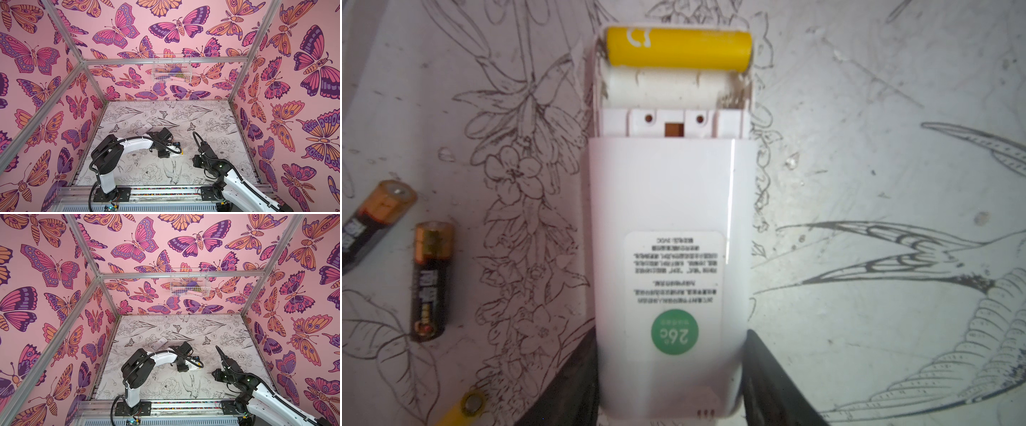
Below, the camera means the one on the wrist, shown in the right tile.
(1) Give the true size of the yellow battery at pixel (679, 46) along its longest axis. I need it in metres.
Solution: 0.045 metres.
